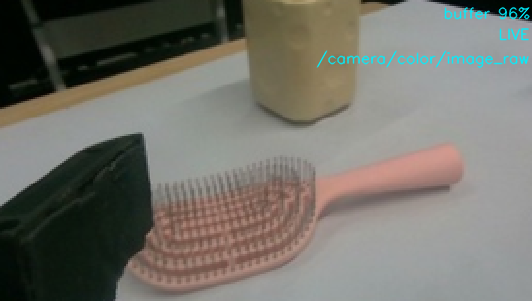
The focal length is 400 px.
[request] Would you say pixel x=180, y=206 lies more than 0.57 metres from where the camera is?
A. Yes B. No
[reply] B
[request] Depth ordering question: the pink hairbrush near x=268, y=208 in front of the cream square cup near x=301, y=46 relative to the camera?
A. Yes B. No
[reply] A
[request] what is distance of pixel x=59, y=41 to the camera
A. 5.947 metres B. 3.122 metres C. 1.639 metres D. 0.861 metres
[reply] C
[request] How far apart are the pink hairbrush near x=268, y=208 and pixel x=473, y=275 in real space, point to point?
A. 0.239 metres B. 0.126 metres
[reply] B
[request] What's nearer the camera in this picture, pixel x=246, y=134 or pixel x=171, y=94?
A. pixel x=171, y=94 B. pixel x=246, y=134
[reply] B
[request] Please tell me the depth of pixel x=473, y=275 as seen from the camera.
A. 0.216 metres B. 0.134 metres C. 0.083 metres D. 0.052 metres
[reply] A
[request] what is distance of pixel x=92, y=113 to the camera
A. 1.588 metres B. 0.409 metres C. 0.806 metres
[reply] B
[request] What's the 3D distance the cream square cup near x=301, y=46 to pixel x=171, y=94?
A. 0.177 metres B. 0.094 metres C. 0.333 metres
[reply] A
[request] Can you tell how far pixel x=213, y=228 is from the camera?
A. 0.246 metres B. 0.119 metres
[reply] A
